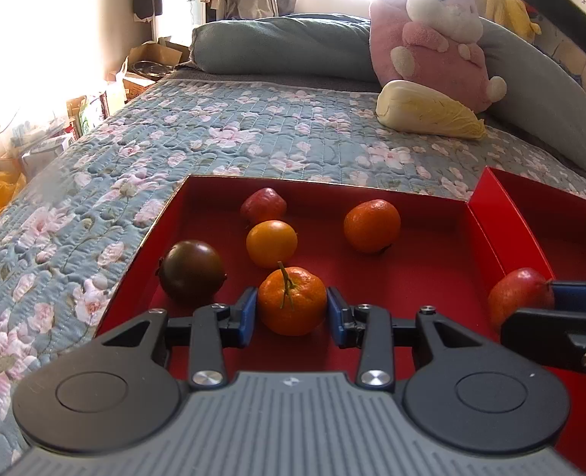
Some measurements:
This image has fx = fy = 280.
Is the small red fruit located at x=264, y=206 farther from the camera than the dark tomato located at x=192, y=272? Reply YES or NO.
YES
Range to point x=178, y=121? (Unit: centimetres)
It's 37.3 centimetres away.
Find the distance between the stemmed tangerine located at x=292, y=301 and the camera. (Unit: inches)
Around 5.2 inches.
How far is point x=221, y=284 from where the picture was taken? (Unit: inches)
About 6.5 inches from the camera.
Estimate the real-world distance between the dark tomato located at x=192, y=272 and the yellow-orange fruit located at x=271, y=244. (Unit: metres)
Somewhere around 0.053 metres.
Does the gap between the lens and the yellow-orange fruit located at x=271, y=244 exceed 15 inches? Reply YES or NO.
NO
